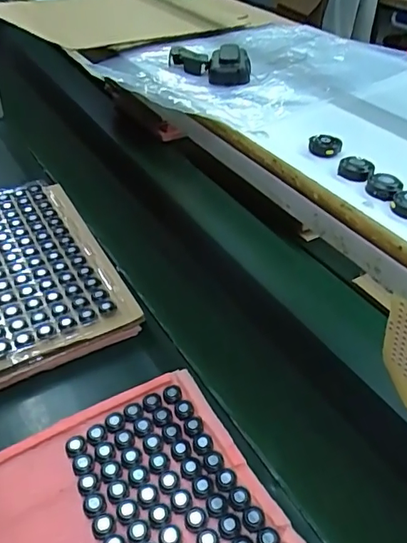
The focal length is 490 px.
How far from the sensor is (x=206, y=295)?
1178 mm

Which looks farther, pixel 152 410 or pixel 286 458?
pixel 286 458

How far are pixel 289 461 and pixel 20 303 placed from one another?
57.9 centimetres

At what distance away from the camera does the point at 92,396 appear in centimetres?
83.7

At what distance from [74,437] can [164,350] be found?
0.231m

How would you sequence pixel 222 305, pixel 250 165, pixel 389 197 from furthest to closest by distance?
1. pixel 222 305
2. pixel 250 165
3. pixel 389 197

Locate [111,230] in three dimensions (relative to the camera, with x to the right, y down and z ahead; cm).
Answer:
(-27.3, -12.1, 145.3)

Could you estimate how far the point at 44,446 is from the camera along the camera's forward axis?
2.338ft

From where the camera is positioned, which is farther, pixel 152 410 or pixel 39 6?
pixel 39 6

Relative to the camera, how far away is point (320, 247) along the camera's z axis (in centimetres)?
117.9

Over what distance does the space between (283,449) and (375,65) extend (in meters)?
0.679

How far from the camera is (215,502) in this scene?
640 millimetres

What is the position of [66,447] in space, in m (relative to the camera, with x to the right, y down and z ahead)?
(-0.196, 0.252, 0.704)

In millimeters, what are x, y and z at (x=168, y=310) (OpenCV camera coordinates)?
(-91, 99, 1261)

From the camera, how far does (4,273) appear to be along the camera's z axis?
0.965m

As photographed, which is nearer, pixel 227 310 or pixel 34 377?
pixel 34 377

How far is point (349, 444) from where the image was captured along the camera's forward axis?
35.17 inches

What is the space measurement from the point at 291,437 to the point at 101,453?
384 mm

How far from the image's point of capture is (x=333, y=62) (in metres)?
0.724

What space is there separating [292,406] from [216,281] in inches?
14.11

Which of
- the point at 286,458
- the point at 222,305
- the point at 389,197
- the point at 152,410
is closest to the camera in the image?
the point at 389,197

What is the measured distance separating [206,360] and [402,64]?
69.5 cm

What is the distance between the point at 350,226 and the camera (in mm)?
404
